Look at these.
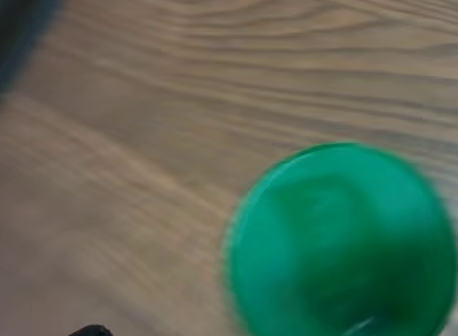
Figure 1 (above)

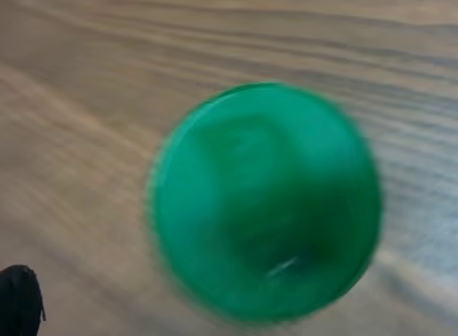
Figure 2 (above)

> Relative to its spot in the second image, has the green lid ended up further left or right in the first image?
right
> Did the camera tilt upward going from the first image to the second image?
no
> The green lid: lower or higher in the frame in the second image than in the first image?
higher
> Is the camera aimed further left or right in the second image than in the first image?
right
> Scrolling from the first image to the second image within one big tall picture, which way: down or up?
down
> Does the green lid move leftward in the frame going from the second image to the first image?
no
